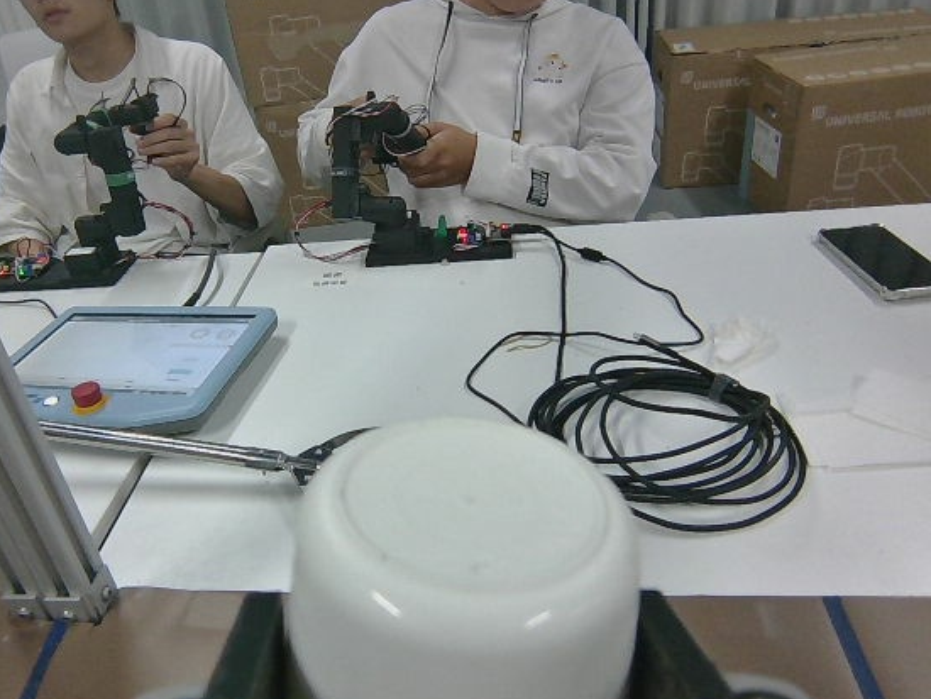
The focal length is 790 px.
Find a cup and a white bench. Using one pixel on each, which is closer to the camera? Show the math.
Cup: at (461, 591), depth ≈ 11.2 cm
White bench: at (610, 329), depth ≈ 86.6 cm
Comparison: 11.2 < 86.6
Closer: cup
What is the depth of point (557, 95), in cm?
125.3
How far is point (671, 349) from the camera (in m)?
0.80
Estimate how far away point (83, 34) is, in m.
1.35
